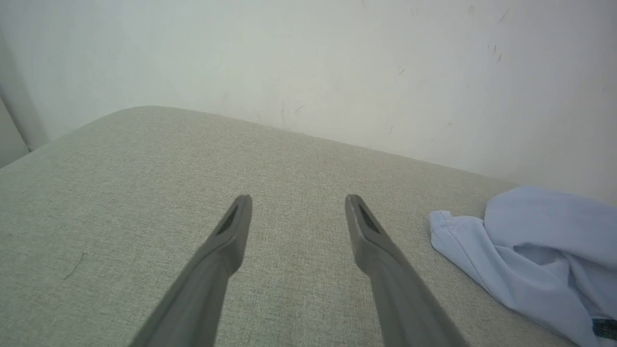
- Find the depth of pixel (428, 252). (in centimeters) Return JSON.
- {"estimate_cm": 22.8}
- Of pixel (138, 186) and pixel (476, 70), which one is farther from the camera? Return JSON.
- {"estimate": "pixel (476, 70)"}
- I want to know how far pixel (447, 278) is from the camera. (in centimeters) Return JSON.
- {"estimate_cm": 20.8}
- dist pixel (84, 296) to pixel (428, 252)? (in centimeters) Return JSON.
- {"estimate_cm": 27.8}
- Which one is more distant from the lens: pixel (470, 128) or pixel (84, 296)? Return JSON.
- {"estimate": "pixel (470, 128)"}
